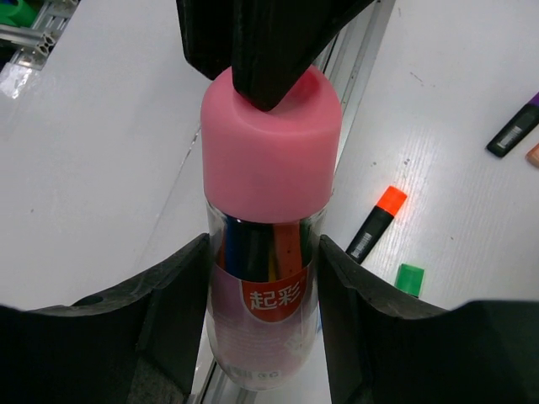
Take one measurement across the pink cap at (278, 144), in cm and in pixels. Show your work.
True span: about 3.8 cm
Edges: (202, 146), (336, 143)
Apparent span = sqrt((336 - 202)^2 + (146 - 143)^2) = 134 px
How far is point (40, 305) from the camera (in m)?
0.469
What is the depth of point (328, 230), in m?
0.423
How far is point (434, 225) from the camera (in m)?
0.400
